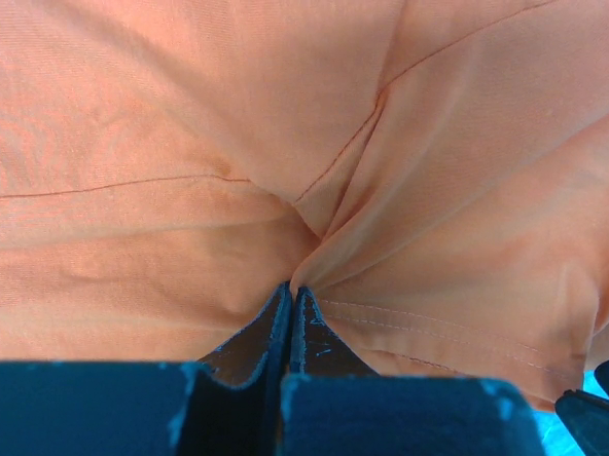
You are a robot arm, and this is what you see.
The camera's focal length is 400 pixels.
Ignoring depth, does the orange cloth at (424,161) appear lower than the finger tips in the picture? no
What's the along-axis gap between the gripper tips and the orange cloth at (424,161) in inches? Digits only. 0.9
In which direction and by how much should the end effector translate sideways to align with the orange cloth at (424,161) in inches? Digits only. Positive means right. 1.6
